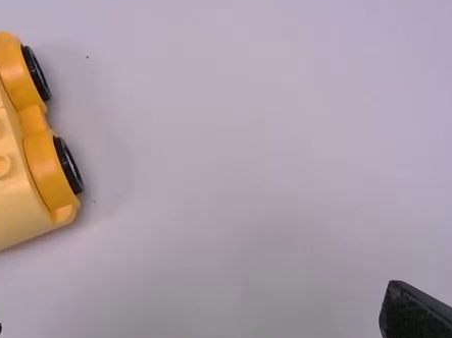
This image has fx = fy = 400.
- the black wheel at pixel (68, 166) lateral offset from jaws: left 4.7cm
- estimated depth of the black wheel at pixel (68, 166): 16.0cm
